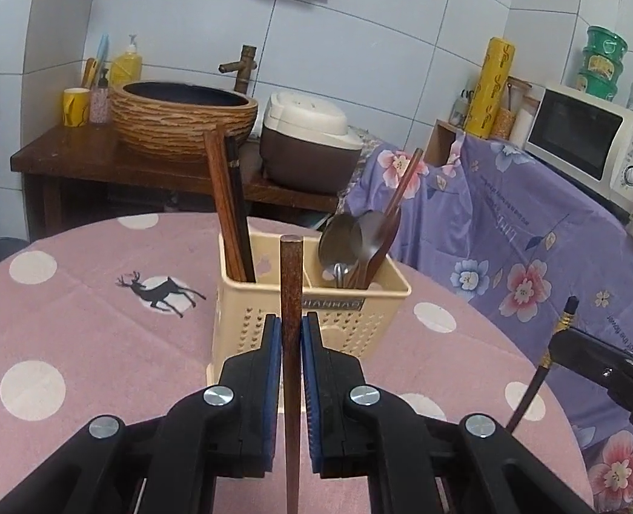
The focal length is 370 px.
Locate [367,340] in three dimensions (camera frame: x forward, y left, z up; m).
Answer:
(0.301, -0.042, -0.069)

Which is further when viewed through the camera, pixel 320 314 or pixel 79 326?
pixel 79 326

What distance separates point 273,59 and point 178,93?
330 millimetres

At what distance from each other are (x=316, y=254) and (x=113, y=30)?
110.4 cm

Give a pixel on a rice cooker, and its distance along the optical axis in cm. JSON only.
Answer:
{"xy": [309, 144], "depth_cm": 75.1}

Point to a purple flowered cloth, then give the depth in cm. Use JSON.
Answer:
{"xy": [533, 235], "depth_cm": 83.9}

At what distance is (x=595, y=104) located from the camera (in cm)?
73.9

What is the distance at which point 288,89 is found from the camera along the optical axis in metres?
1.141

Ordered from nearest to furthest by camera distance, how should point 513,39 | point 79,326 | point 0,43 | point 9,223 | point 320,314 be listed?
point 320,314 < point 79,326 < point 0,43 < point 9,223 < point 513,39

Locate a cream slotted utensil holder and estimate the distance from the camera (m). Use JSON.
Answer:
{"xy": [355, 308], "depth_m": 0.272}

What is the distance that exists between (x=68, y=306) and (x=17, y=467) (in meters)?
0.208

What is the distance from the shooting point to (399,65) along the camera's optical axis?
3.838ft

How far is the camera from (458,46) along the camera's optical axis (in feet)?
3.828

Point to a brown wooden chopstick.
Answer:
[289,429]

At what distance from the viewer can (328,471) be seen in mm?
69

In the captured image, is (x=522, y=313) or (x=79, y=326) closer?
(x=79, y=326)

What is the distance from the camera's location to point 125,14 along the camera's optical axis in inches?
34.00

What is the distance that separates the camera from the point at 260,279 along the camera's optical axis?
0.315m

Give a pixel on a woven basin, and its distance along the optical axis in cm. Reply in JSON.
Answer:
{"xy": [182, 120], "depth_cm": 71.8}

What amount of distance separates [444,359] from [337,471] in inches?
17.14

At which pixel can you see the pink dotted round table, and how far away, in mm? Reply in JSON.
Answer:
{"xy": [61, 344], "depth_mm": 307}

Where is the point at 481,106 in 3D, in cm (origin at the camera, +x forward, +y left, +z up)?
(109.6, -56.9, 49.6)

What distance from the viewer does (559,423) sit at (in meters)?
0.387
